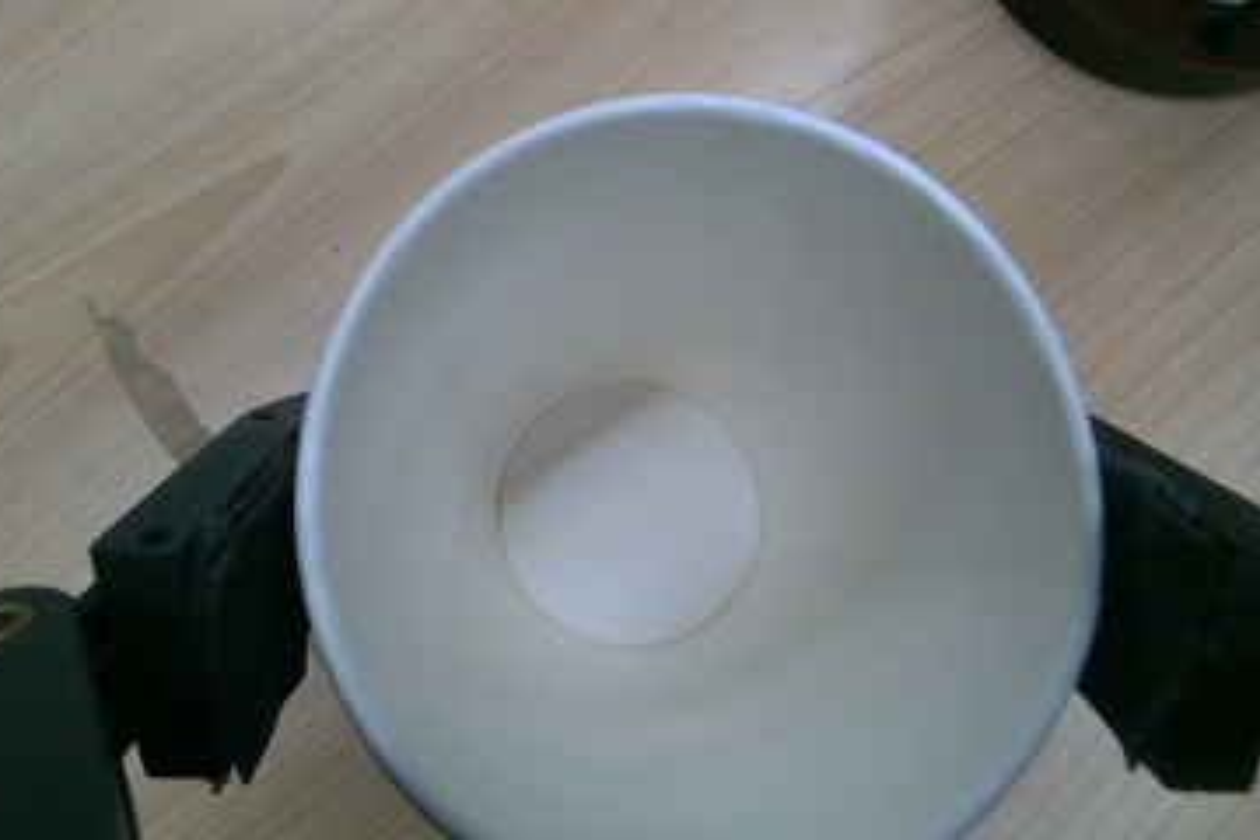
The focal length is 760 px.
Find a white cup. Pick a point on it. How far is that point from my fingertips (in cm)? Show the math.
Where the fingertips would meet: pixel (642, 470), depth ≈ 11.4 cm
White cup: pixel (698, 467), depth ≈ 15.0 cm
Forward = object depth − fingertip depth = 15.0 − 11.4 = 3.6 cm
Right of the fingertips ≈ 1.4 cm
Down from the fingertips ≈ 0.2 cm
Distance = √(forward² + right² + down²) = √(3.6² + 1.4² + 0.2²) = 3.9 cm
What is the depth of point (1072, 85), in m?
0.181
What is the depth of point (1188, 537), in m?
0.065
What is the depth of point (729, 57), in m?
0.179
